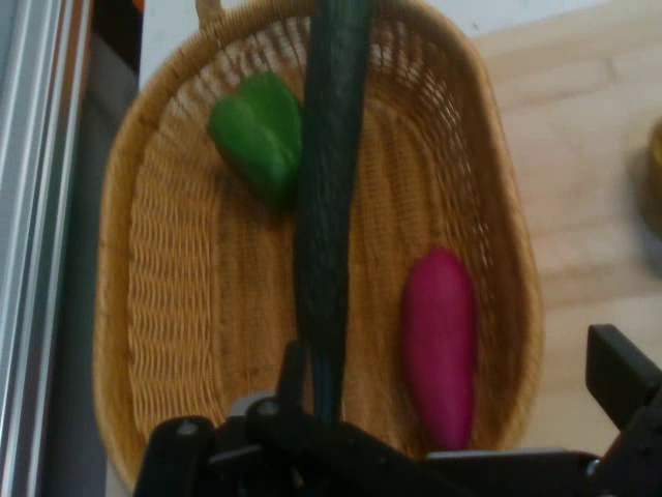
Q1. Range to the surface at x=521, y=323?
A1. about 32.1 cm

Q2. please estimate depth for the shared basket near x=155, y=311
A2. about 42.7 cm

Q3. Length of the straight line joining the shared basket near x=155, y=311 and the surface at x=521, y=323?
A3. about 24.1 cm

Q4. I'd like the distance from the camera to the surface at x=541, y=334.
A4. about 31.0 cm

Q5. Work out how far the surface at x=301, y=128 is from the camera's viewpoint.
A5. about 39.7 cm

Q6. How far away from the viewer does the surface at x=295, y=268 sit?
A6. about 38.7 cm

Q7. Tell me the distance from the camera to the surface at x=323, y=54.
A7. about 37.9 cm

